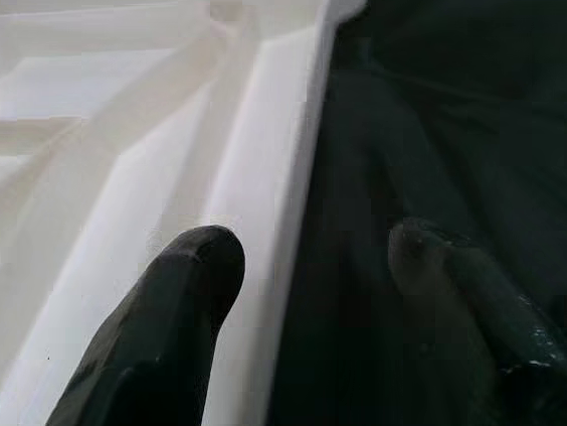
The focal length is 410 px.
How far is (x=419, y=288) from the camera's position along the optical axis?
8.7 cm

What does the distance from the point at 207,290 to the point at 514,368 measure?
0.166 feet

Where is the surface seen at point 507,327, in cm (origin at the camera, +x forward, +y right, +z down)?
(6.0, 3.3, 1.7)

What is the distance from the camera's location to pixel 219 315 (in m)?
0.086

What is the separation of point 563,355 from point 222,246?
0.062 metres

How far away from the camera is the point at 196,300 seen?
70mm

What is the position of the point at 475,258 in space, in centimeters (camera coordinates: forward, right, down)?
(7.3, 3.4, 0.8)

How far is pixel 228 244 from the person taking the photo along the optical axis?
0.091 m

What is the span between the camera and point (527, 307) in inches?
2.47

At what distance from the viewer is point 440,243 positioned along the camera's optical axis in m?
0.080

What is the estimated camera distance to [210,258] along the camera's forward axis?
81 millimetres

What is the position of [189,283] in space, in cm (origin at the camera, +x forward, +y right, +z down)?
(7.1, -1.6, 1.2)

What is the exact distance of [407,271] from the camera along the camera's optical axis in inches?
3.65

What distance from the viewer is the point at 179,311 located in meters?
0.065
